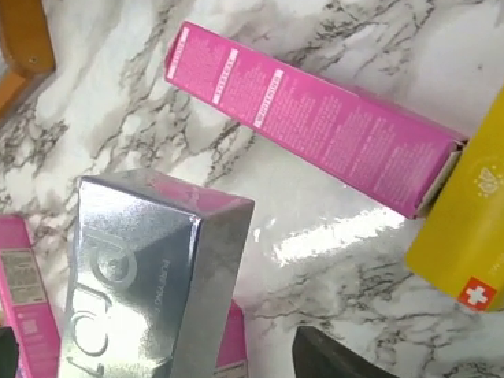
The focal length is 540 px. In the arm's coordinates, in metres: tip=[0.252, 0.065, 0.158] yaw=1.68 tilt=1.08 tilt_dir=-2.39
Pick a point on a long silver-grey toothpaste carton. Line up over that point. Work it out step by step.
Long silver-grey toothpaste carton: pixel (160, 240)
Going straight down, the gripper lands at: (181, 332)
Gap right in the picture ~ -0.003 m
Gap up in the picture ~ 0.027 m
Picture right, in the arm's axes = (cos(yaw), sin(yaw)) = (cos(1.68), sin(1.68)) = (-0.109, 0.994)
Picture up, in the arm's axes = (-sin(yaw), cos(yaw)) = (-0.994, -0.109)
Move = gap right * picture right + gap up * picture up = -0.003 * (-0.109, 0.994) + 0.027 * (-0.994, -0.109) = (-0.027, -0.006) m
Target = tip + move = (0.252, 0.065) + (-0.027, -0.006) = (0.225, 0.059) m
Distance to move = sqrt((-0.027)**2 + (-0.006)**2) = 0.028 m
Lined up already (within 0.02 m)? 0.028 >= 0.02, so no
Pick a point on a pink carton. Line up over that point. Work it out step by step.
Pink carton: pixel (385, 151)
Going straight down, the gripper lands at: (181, 332)
Gap right in the picture ~ 0.010 m
Gap up in the picture ~ 0.058 m
Picture right, in the arm's axes = (cos(yaw), sin(yaw)) = (cos(1.68), sin(1.68)) = (-0.109, 0.994)
Picture up, in the arm's axes = (-sin(yaw), cos(yaw)) = (-0.994, -0.109)
Move = gap right * picture right + gap up * picture up = 0.010 * (-0.109, 0.994) + 0.058 * (-0.994, -0.109) = (-0.059, 0.004) m
Target = tip + move = (0.252, 0.065) + (-0.059, 0.004) = (0.193, 0.069) m
Distance to move = sqrt((-0.059)**2 + 0.004**2) = 0.059 m
Lined up already (within 0.02 m)? 0.059 >= 0.02, so no
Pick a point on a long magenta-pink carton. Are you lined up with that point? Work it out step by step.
Long magenta-pink carton: pixel (4, 243)
Going straight down, the gripper lands at: (181, 332)
Gap right in the picture ~ -0.351 m
Gap up in the picture ~ 0.014 m
Picture right, in the arm's axes = (cos(yaw), sin(yaw)) = (cos(1.68), sin(1.68)) = (-0.109, 0.994)
Picture up, in the arm's axes = (-sin(yaw), cos(yaw)) = (-0.994, -0.109)
Move = gap right * picture right + gap up * picture up = -0.351 * (-0.109, 0.994) + 0.014 * (-0.994, -0.109) = (0.024, -0.350) m
Target = tip + move = (0.252, 0.065) + (0.024, -0.350) = (0.276, -0.285) m
Distance to move = sqrt(0.024**2 + (-0.350)**2) = 0.351 m
Lined up (within 0.02 m)? 0.351 >= 0.02, so no
